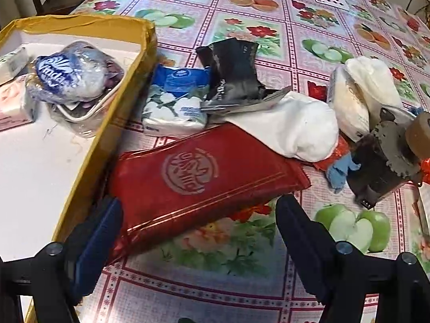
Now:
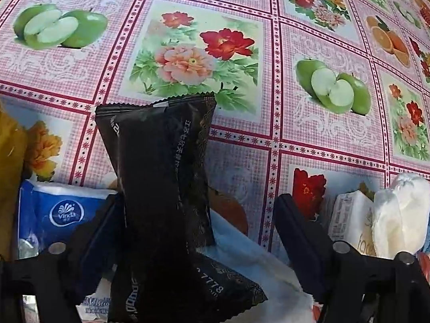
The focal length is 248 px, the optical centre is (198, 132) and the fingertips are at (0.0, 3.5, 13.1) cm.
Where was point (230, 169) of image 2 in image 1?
[270, 76]
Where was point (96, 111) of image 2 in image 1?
[195, 50]
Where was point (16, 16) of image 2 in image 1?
[135, 12]
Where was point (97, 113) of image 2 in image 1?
[198, 48]
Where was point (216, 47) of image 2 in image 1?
[256, 32]
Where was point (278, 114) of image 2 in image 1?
[293, 58]
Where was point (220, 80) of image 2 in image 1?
[260, 44]
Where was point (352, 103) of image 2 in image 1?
[340, 59]
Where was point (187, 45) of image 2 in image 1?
[240, 31]
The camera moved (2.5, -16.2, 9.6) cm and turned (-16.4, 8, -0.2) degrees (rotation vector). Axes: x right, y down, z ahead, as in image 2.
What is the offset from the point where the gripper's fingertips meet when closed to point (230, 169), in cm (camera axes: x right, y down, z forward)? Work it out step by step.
In image 1: (270, 76)
Lens distortion: small
Without the rotation = (270, 76) rotated by (16.4, -8, 0.2) degrees = (240, -3)
Disparity in y = -3 - 169 = -172 px
Pixels from centre = -3 - 132 = -135 px
Depth = (focal length · move down - pixels from centre · move ahead) / disparity = (248 · (-16.2) - (-135) · 9.6) / (-172) = (-4017.6 - (-1296)) / (-172) = -2721.6 / (-172) = 15.8 cm
Right of the camera = (x - centre x) · depth / focal length = (230 - 198) · 15.8 / 248 = 2.0 cm
Down from the camera = (y - centre y) · depth / focal length = (169 - 132) · 15.8 / 248 = 2.4 cm
From the fingertips = (right, down, depth) - fingertips = (2.0, 2.4, 15.8) - (0.0, 3.5, 13.1) = (2.0, -1.1, 2.7) cm
If I closed now, would that point be between the fingertips? no
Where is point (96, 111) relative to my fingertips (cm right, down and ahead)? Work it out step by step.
In image 1: (195, 50)
Lens distortion: small
Without the rotation = (195, 50) rotated by (16.4, -8, 0.2) degrees = (157, -42)
Disparity in y = -42 - 111 = -153 px
Pixels from centre = -42 - 132 = -174 px
Depth = (focal length · move down - pixels from centre · move ahead) / disparity = (248 · (-16.2) - (-174) · 9.6) / (-153) = (-4017.6 - (-1670.4)) / (-153) = -2347.2 / (-153) = 15.3 cm
Right of the camera ≈ -6.8 cm
Down from the camera ≈ -1.4 cm
From the fingertips = (right, down, depth) - fingertips = (-6.8, -1.4, 15.3) - (0.0, 3.5, 13.1) = (-6.8, -4.9, 2.2) cm
If I closed now, would that point be between the fingertips? no
